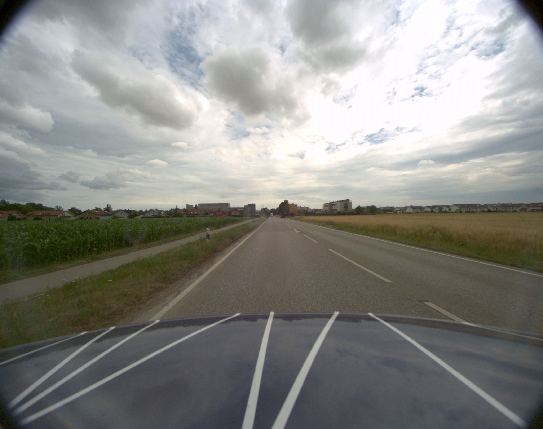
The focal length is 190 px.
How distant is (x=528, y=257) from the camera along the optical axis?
5.87 meters

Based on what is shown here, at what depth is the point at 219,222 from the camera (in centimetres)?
3260

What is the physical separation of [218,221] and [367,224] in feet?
77.0

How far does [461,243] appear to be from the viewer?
8887mm

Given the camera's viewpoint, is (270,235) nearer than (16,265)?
No

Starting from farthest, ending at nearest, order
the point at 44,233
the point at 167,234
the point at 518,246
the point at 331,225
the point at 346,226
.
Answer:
the point at 331,225, the point at 346,226, the point at 167,234, the point at 44,233, the point at 518,246

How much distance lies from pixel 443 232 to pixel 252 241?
1082 cm

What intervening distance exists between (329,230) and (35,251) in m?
19.8

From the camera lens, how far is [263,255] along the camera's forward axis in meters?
7.77

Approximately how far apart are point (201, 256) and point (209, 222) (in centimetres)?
2099

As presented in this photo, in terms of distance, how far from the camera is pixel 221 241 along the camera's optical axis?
10.3m

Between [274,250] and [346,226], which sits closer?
[274,250]

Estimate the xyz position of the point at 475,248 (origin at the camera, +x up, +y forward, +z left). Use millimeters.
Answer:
(-1227, 7436, -7930)

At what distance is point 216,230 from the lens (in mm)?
24621

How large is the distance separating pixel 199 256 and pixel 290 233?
10434mm

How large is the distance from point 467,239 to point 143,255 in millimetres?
14840

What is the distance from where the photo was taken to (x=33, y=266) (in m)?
7.16

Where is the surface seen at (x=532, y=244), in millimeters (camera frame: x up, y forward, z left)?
(-895, 6189, -8435)

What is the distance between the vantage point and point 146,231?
44.2ft

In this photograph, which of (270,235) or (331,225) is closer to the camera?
(270,235)

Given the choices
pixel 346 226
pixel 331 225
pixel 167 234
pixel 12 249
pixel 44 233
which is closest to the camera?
pixel 12 249

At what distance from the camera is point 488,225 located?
40.0ft

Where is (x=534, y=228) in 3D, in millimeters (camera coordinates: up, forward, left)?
(-619, 10041, -13776)
